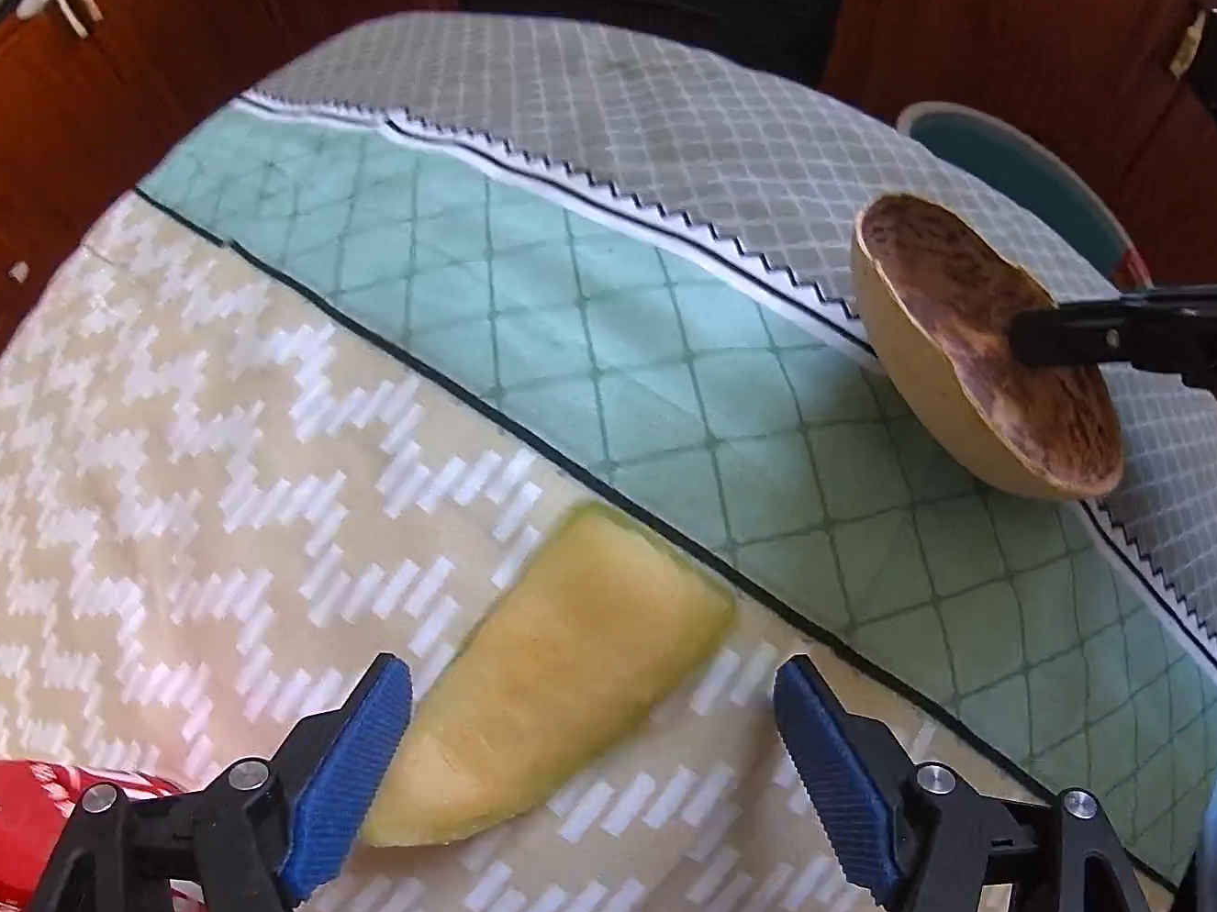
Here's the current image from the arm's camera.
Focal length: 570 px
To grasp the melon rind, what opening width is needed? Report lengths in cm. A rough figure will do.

Looks like 3 centimetres.

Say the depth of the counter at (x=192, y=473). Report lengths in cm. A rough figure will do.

13 centimetres from the camera.

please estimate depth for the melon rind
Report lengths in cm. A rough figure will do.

10 centimetres.

